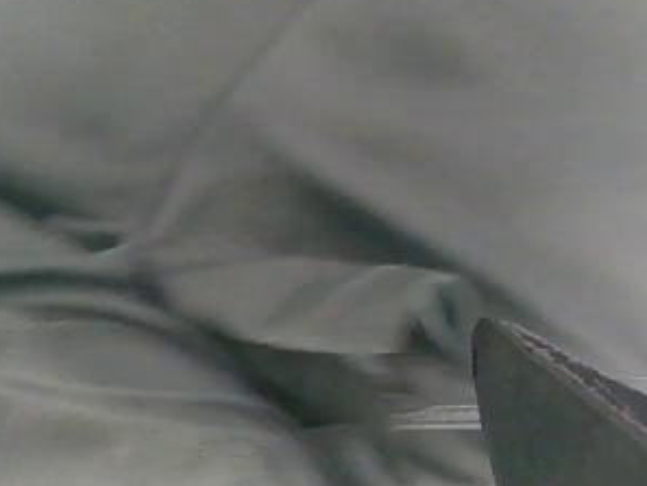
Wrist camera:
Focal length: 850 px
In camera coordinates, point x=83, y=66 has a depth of 188 mm.
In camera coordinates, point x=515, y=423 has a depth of 132 mm.
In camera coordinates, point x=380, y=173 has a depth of 201 mm.
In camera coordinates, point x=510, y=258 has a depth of 210 mm.
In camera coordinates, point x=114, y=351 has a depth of 198 mm.
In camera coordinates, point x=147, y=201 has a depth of 200 mm.
